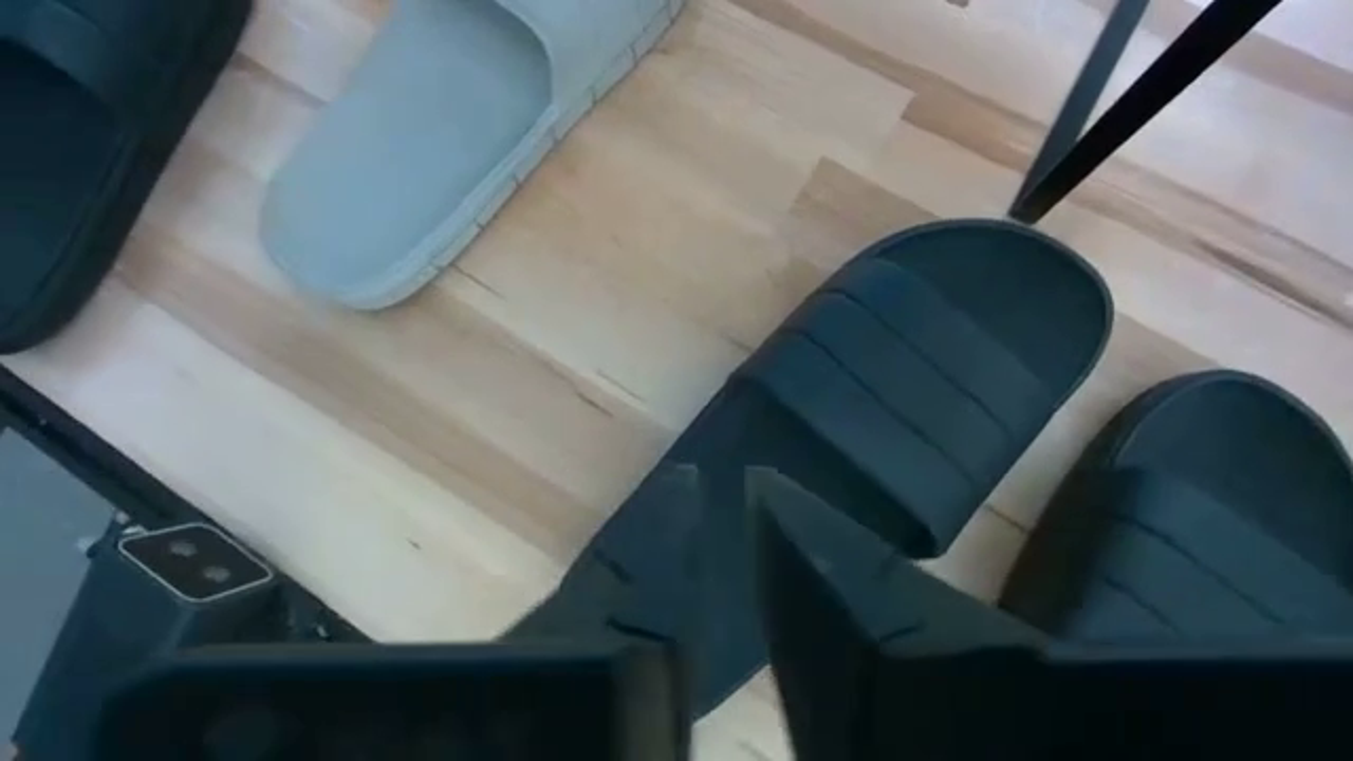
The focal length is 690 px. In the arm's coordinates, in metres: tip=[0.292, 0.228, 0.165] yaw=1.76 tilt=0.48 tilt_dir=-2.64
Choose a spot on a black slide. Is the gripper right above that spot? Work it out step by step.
Black slide: at (903, 387)
Going straight down, the gripper lands at: (765, 466)
Offset right in the picture ≈ 0.047 m
Offset up in the picture ≈ 0.028 m
Picture right, in the arm's axes = (cos(yaw), sin(yaw)) = (cos(1.76), sin(1.76)) = (-0.188, 0.982)
Picture up, in the arm's axes = (-sin(yaw), cos(yaw)) = (-0.982, -0.188)
Move = offset right × picture right + offset up × picture up = 0.047 × (-0.188, 0.982) + 0.028 × (-0.982, -0.188) = (-0.036, 0.041) m
Target = tip + move = (0.292, 0.228) + (-0.036, 0.041) = (0.256, 0.269) m
Length of the move = √((-0.036)² + 0.041²) = 0.055 m
Lined up (within 0.02 m)? 0.055 ≥ 0.02, so no
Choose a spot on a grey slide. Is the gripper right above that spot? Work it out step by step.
Grey slide: at (487, 72)
Going straight down, the gripper lands at: (765, 466)
Offset right in the picture ≈ -0.116 m
Offset up in the picture ≈ 0.166 m
Picture right, in the arm's axes = (cos(yaw), sin(yaw)) = (cos(1.76), sin(1.76)) = (-0.188, 0.982)
Picture up, in the arm's axes = (-sin(yaw), cos(yaw)) = (-0.982, -0.188)
Move = offset right × picture right + offset up × picture up = -0.116 × (-0.188, 0.982) + 0.166 × (-0.982, -0.188) = (-0.141, -0.145) m
Target = tip + move = (0.292, 0.228) + (-0.141, -0.145) = (0.151, 0.083) m
Length of the move = √((-0.141)² + (-0.145)²) = 0.202 m
Lined up (within 0.02 m)? 0.202 ≥ 0.02, so no
